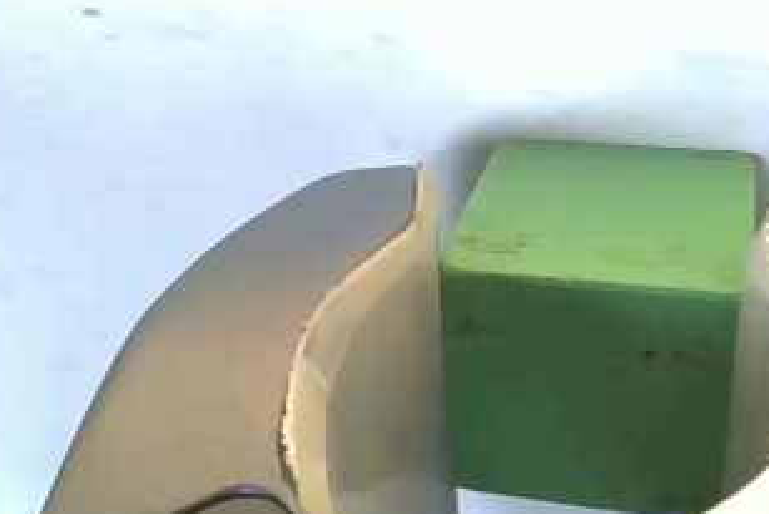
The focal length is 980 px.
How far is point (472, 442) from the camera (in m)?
0.130
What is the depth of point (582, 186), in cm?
13.7
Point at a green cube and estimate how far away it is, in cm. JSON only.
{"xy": [592, 264], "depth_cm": 11.7}
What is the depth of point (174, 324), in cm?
9.4
